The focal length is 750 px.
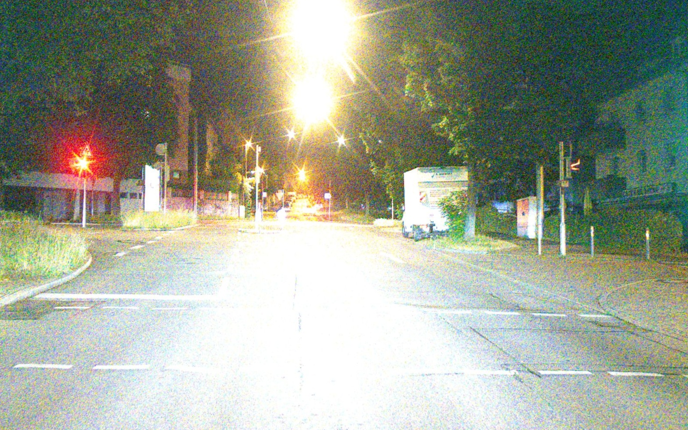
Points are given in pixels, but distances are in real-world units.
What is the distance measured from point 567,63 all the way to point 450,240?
7554 mm

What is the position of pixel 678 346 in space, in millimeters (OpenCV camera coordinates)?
(3826, 1431, 8801)

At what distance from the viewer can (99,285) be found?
13765mm

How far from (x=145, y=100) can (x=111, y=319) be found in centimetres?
4133

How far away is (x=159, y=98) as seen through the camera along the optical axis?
49.7 metres

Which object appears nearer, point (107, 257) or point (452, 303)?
point (452, 303)

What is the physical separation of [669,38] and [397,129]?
1494 centimetres

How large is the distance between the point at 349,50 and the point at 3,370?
126 ft

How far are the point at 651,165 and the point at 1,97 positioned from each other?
3384 cm

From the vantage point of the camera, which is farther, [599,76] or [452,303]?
[599,76]

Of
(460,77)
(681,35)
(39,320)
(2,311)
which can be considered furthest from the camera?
(681,35)

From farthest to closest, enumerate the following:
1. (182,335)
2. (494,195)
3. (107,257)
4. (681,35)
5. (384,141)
(494,195) > (384,141) > (681,35) > (107,257) > (182,335)

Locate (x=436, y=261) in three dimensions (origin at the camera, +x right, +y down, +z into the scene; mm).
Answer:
(2626, 1270, 21635)

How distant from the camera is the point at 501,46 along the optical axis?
90.3 feet

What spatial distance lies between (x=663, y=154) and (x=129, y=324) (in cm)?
3609

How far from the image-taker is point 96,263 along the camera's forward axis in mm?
18395

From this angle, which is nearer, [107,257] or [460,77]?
[107,257]

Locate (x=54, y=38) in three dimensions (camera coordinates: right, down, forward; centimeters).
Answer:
(-683, -398, 1753)

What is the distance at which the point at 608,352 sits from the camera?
8295 mm

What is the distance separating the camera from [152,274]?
16034 millimetres

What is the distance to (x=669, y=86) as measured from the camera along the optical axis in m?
39.0

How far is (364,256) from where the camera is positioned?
23112 millimetres

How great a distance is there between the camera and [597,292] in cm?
1406
